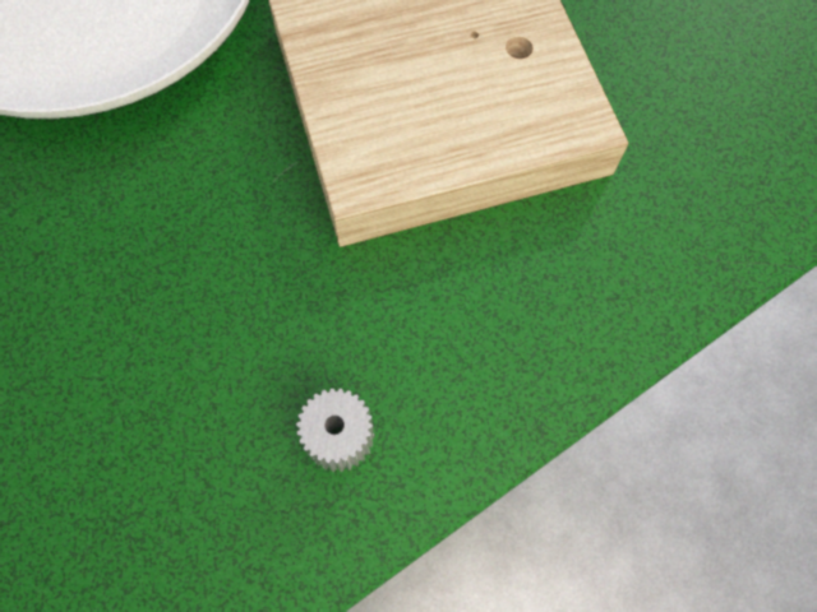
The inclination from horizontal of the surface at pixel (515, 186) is 90°.
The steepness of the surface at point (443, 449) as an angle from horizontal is 0°.
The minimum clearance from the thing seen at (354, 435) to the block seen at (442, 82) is 7 cm.
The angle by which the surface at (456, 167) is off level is 0°.
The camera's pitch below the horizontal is 69°.
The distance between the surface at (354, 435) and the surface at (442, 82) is 16 cm.
